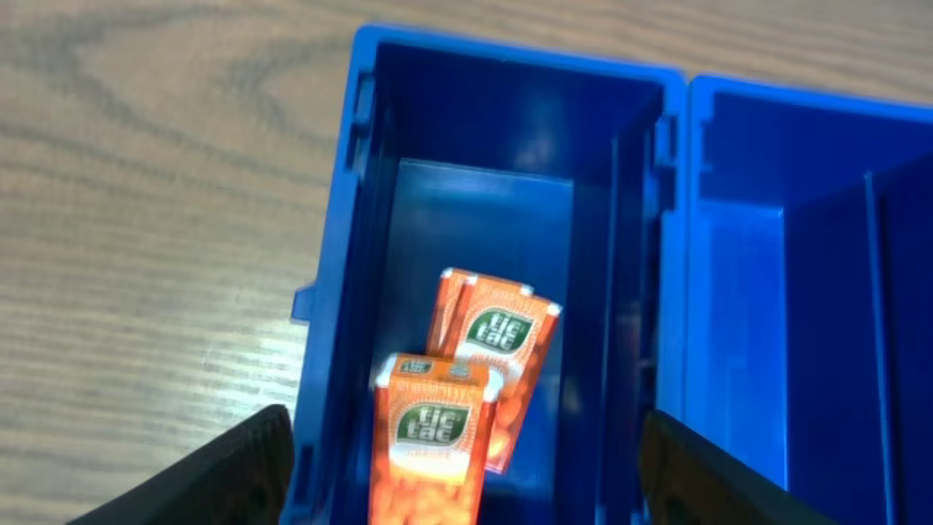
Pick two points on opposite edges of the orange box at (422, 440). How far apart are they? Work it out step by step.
Real size ≈ 3.5 cm
Edges: (374, 438), (487, 444)
Size in the image = √((487 − 374)² + (444 − 438)²) = 113 px
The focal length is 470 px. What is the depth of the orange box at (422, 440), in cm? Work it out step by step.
Depth = focal length × real size / size in the image = 470 × 3.5 / 113 = 14.6 cm
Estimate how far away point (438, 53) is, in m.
0.140
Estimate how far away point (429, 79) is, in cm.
15.3
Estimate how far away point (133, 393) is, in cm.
19.1
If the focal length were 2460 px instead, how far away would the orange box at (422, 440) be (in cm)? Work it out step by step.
Depth = focal length × real size / size in the image = 2460 × 3.5 / 113 = 76.2 cm
